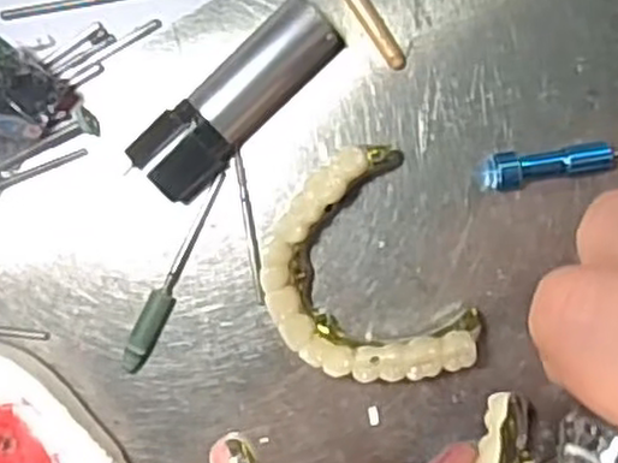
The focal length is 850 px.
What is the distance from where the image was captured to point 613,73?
0.225m

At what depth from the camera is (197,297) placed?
0.228 m

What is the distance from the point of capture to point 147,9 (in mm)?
226

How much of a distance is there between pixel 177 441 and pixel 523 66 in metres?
0.136

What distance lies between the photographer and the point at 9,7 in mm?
225

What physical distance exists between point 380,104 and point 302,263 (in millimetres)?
47

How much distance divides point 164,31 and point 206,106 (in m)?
0.031

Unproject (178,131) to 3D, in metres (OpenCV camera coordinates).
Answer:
(-0.032, -0.025, 0.210)

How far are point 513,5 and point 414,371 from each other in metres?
0.098

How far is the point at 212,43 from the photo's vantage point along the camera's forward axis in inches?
8.94

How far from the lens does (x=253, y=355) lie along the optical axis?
0.754 feet

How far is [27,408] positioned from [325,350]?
0.077 m

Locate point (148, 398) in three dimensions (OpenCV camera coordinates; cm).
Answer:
(-4.3, 4.5, 23.0)

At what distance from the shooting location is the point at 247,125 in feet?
0.705

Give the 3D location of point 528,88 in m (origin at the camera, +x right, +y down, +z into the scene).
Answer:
(0.057, -0.037, 0.225)

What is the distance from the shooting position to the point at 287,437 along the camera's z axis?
22.9 centimetres

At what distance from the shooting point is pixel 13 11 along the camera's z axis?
0.225 metres

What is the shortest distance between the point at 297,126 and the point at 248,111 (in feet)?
0.057
